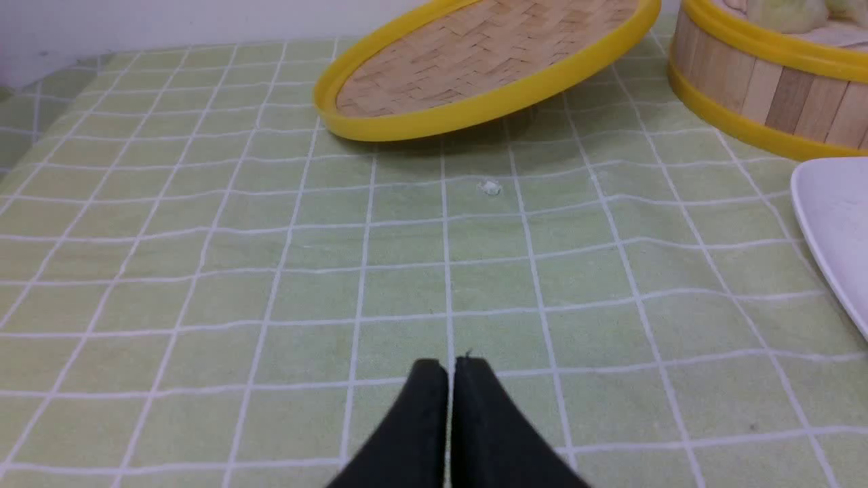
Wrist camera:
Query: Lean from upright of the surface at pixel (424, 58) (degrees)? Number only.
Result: 81
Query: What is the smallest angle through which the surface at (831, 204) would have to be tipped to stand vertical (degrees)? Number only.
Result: 67
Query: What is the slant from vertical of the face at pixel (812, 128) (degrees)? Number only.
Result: 0
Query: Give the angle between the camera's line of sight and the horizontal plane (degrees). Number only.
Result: 41
